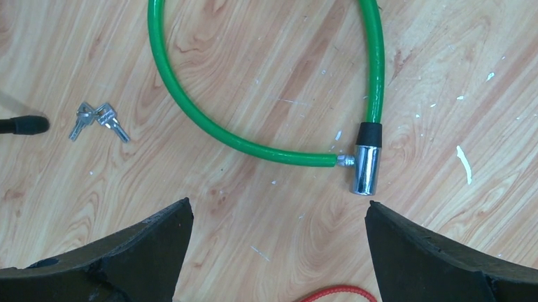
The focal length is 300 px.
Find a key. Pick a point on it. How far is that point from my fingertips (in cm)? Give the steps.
Where the fingertips would meet: pixel (279, 206), depth ≈ 14.9 cm
Key: pixel (106, 113), depth ≈ 28.3 cm
Ahead = object depth − fingertip depth = 28.3 − 14.9 = 13.4 cm
Right of the fingertips ≈ -16.3 cm
Down from the fingertips ≈ -7.1 cm
Straight-line distance = √(ahead² + right² + down²) = √(13.4² + (-16.3)² + (-7.1)²) = 22.3 cm
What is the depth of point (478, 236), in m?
0.258
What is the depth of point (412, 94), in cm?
24.6
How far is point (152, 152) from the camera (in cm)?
28.6
